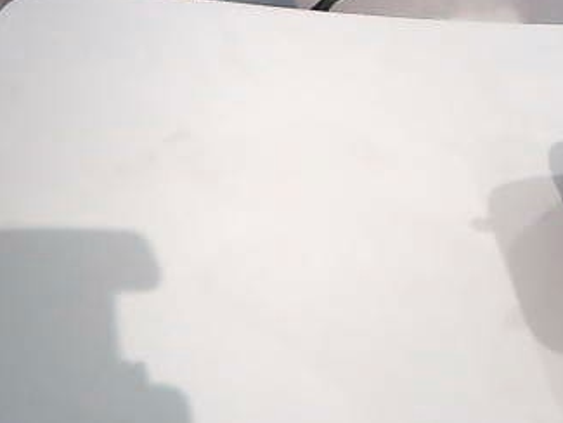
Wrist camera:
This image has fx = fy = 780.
Q: Where along the depth axis is the point at (120, 35), counting from the camera?
A: 460 mm
Q: What's the depth to the point at (37, 49)?
A: 444 mm
Q: What depth would a depth sensor at the camera report for the point at (343, 364)?
A: 316 mm
Q: Which one is more in the foreground, the point at (298, 169) or the point at (326, 19)?
A: the point at (298, 169)
Q: If I'm looking through this camera, how far away is the point at (260, 404)?
A: 300 mm
Q: Distance of the point at (343, 364) relative to the point at (501, 255)?
A: 101 mm
Q: Report the depth value at the point at (501, 255).
A: 365 mm
